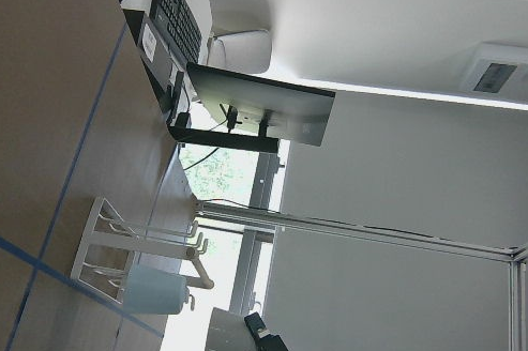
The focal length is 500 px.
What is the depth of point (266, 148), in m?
1.264
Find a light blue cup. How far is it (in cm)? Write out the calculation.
Position in the image: (155, 291)
Edge pixels: (152, 313), (160, 271)
Size in the image = sqrt((160 - 152)**2 + (313 - 271)**2) = 43 px
Actual size ~ 6.4 cm
Distance = focal length * actual size / size in the image = 500 * 6.4 / 43 = 74.4 cm
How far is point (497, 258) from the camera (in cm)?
135.9
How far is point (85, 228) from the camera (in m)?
0.752
